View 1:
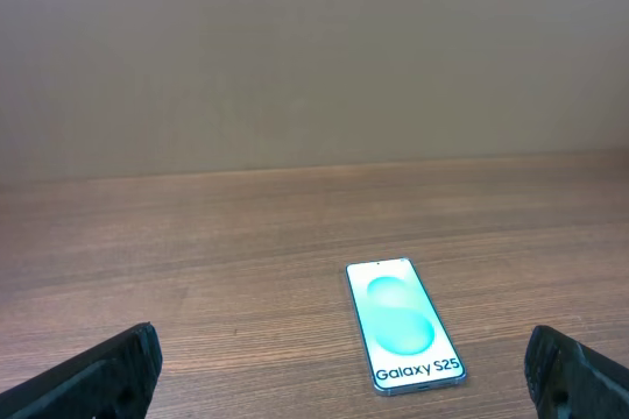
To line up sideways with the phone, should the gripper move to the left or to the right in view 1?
right

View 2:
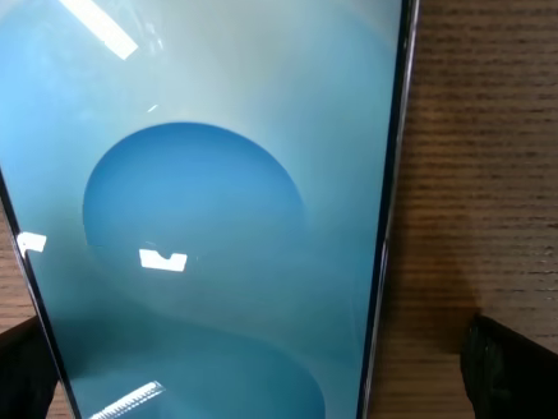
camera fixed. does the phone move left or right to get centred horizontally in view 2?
right

